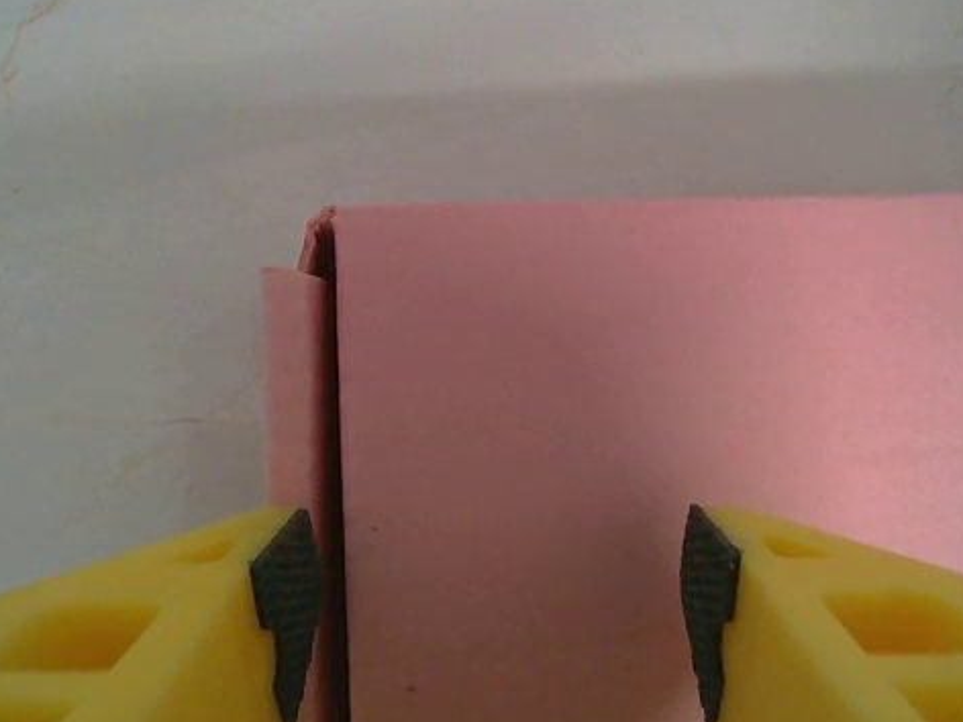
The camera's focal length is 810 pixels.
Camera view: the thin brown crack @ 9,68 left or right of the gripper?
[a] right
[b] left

b

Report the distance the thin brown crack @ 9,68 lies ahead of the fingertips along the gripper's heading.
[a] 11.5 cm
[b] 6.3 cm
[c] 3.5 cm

b

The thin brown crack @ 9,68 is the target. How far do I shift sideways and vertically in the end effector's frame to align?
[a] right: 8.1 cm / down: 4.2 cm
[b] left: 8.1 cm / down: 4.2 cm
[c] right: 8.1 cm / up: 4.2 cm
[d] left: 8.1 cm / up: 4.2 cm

d

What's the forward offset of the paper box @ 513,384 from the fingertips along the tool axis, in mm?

16 mm

